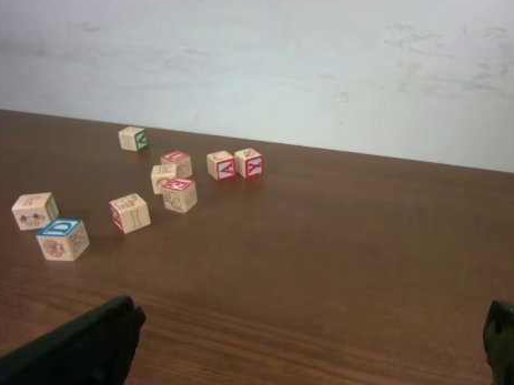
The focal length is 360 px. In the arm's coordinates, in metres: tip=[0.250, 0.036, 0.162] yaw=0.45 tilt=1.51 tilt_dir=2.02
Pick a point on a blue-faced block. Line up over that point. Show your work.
Blue-faced block: at (62, 239)
Spot straight below the gripper: below the image
Offset right in the image ≈ -0.234 m
Offset up in the image ≈ 0.211 m
Image right, in the arm's axes = (cos(yaw), sin(yaw)) = (cos(0.45), sin(0.45)) = (0.900, 0.435)
Image up, in the arm's axes = (-sin(yaw), cos(yaw)) = (-0.435, 0.900)
Move = offset right · image right + offset up · image up = -0.234 · (0.900, 0.435) + 0.211 · (-0.435, 0.900) = (-0.302, 0.088) m
New position = tip + move = (0.250, 0.036) + (-0.302, 0.088) = (-0.052, 0.124) m
Length of the move = √((-0.302)² + 0.088²) = 0.315 m
Lined up already (within 0.02 m)? 0.315 ≥ 0.02, so no
